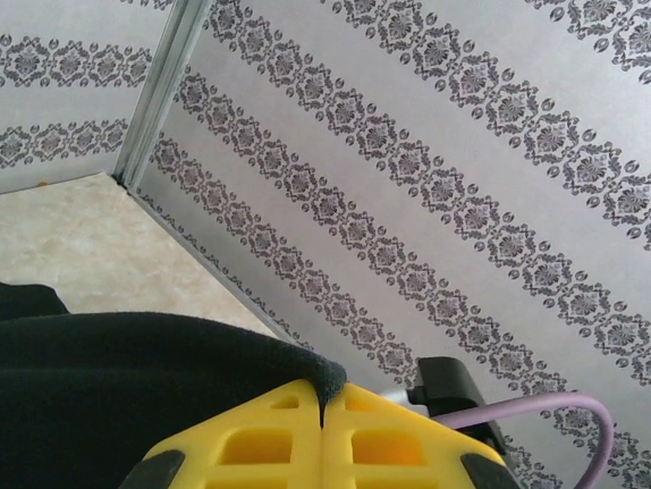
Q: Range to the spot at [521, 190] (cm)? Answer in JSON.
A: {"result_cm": 57.2}
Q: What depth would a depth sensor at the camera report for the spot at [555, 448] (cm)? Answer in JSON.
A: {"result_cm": 65.9}
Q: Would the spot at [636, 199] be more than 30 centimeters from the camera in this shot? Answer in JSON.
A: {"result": true}
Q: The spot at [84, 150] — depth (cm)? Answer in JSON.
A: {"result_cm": 73.4}
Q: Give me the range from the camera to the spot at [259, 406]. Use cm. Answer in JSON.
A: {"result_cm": 7.8}
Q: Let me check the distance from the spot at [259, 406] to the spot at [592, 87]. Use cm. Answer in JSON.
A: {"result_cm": 57.0}
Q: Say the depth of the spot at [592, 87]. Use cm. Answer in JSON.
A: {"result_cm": 50.5}
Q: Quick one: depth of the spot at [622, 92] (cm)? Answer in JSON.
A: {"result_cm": 49.4}
